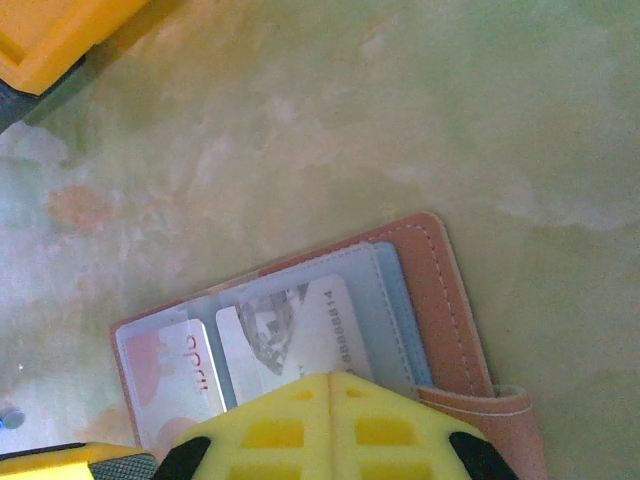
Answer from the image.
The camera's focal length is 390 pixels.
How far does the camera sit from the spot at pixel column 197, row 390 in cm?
13.2cm
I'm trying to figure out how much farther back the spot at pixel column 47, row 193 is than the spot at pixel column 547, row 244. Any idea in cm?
15.0cm
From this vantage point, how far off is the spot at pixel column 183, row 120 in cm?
14.3cm
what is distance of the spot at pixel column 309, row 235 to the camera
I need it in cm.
11.1cm
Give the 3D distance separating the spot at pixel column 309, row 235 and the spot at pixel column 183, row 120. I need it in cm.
7.1cm
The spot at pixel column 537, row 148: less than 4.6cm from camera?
no
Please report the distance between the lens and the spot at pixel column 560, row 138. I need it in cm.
7.3cm
